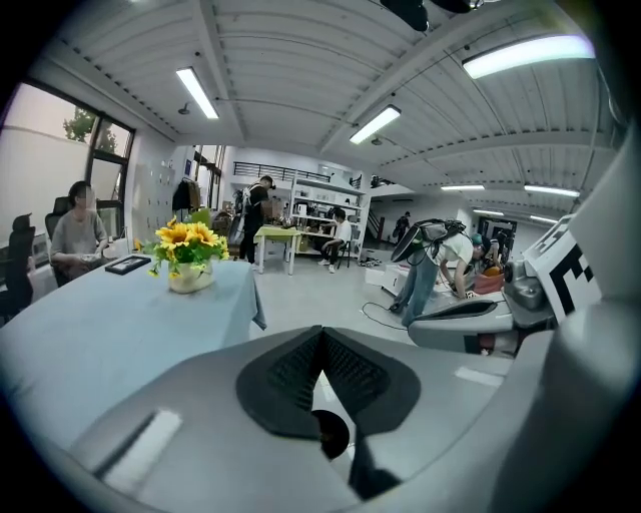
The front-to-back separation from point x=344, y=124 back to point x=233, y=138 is 0.77 m.
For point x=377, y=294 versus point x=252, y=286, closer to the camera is point x=252, y=286.
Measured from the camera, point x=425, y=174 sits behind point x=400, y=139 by 1.25 m.
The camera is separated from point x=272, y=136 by 3.06 m.
